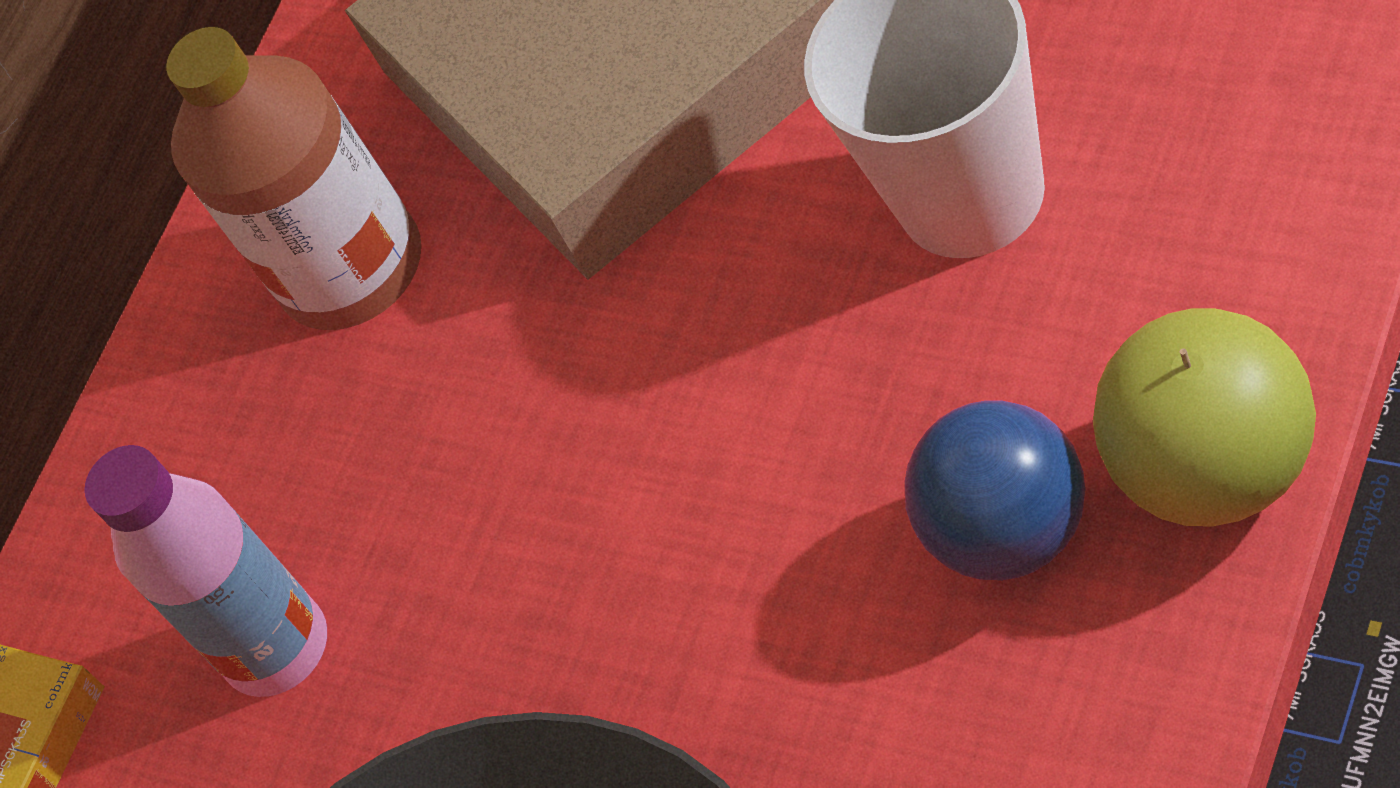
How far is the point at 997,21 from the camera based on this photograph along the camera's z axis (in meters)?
1.20

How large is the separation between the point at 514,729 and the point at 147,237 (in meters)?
0.69

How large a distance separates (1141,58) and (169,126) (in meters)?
0.69

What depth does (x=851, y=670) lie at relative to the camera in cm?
116.0

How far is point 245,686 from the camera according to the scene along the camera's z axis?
48.26 inches

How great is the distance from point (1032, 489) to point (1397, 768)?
858mm

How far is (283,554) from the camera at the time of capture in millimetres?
1266

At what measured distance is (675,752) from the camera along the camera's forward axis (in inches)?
43.79

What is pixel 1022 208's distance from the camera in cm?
122.5

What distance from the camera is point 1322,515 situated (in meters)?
1.14

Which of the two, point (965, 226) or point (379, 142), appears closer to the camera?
point (965, 226)

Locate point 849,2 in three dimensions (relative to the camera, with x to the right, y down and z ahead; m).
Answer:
(0.059, -0.155, 1.198)

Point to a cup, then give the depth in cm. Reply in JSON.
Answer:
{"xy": [927, 88], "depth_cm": 124.5}

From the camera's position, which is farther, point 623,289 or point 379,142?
point 379,142

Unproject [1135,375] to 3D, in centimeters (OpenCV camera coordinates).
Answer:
(15.9, -0.7, 110.5)

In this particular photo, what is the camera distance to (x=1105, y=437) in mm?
1116

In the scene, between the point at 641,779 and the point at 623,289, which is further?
the point at 623,289

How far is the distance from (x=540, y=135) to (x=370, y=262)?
9.2 cm
